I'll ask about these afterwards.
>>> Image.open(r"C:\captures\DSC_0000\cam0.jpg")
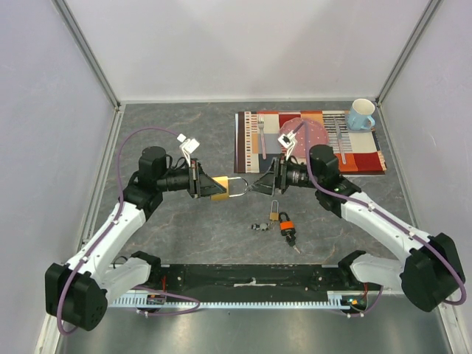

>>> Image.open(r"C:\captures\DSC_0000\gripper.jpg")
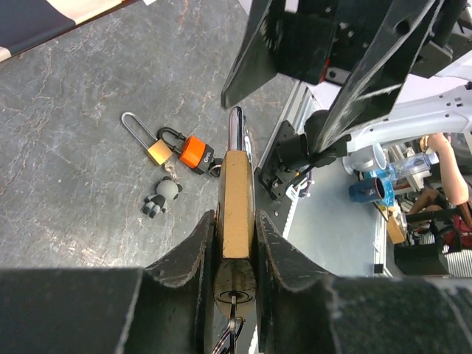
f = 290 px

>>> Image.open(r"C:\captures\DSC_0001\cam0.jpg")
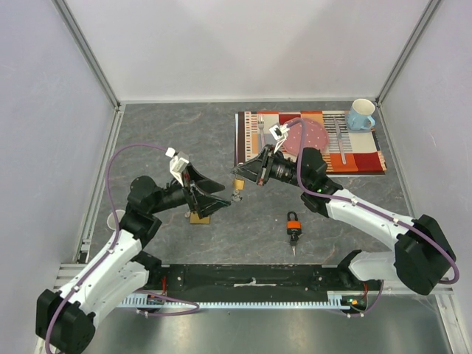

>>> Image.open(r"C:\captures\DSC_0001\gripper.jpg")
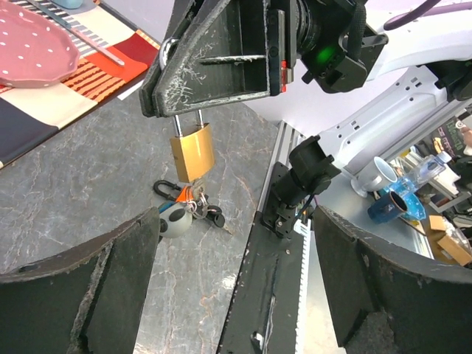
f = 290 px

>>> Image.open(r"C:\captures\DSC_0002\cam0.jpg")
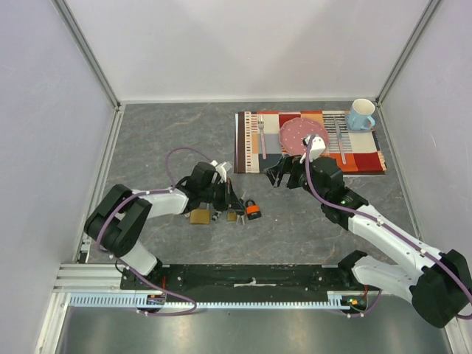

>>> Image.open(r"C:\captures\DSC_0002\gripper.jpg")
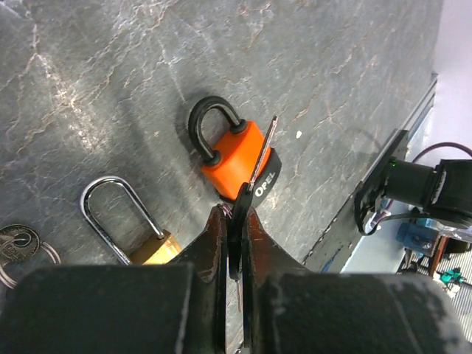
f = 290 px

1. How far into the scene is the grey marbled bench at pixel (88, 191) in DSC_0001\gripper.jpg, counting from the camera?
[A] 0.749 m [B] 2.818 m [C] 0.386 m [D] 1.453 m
C
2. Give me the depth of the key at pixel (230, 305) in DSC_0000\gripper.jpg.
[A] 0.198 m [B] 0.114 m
B
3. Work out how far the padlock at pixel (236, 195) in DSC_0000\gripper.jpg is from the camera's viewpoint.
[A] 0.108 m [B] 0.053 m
A
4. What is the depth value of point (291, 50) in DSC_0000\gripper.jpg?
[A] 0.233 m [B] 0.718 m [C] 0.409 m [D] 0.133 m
A
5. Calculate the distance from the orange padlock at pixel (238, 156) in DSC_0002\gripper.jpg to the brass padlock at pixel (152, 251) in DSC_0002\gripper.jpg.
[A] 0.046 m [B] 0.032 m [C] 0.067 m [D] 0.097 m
C
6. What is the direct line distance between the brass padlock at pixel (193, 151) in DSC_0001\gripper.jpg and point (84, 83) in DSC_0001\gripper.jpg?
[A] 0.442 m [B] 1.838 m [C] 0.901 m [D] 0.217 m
A
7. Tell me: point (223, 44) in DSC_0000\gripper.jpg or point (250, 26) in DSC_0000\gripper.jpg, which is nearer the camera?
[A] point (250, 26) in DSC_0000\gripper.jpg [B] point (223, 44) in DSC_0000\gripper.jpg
A
